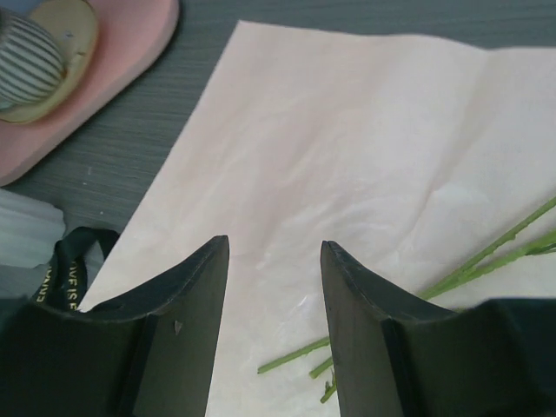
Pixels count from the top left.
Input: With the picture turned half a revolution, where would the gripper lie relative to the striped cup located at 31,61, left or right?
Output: Left
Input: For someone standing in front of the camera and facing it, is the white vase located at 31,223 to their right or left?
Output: Right
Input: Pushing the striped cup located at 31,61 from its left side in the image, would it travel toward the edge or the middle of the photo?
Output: The middle
